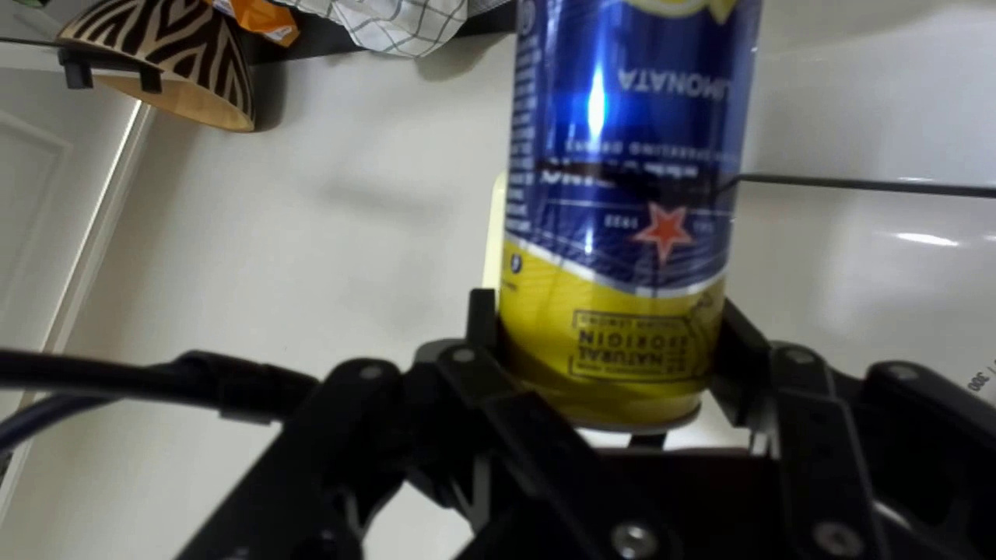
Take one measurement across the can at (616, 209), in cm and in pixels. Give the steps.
Actual size ≈ 5.3 cm
Edges: (507, 202), (731, 218)
Apparent size = √((731 - 507)² + (218 - 202)²) = 225 px
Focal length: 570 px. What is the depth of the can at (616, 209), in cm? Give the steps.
Depth = focal length × actual size / apparent size = 570 × 5.3 / 225 = 13.4 cm
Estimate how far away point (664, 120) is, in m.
0.12
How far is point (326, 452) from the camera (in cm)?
9.5
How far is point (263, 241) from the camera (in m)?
0.95
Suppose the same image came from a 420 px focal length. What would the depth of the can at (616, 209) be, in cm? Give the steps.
Depth = focal length × actual size / apparent size = 420 × 5.3 / 225 = 9.9 cm
